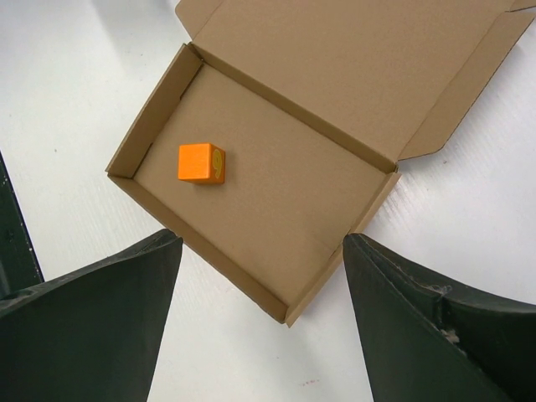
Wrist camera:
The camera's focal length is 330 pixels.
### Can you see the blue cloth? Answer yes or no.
no

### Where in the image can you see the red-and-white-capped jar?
no red-and-white-capped jar visible

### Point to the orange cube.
(201, 162)

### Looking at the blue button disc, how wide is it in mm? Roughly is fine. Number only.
not in frame

